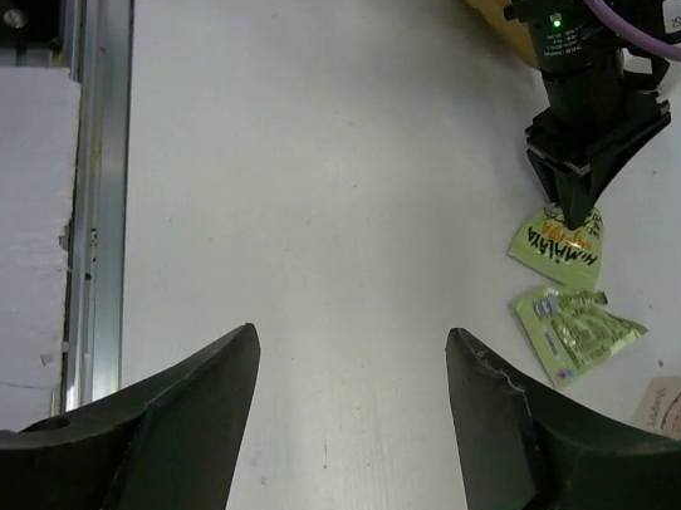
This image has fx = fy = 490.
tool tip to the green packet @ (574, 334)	36.1 centimetres
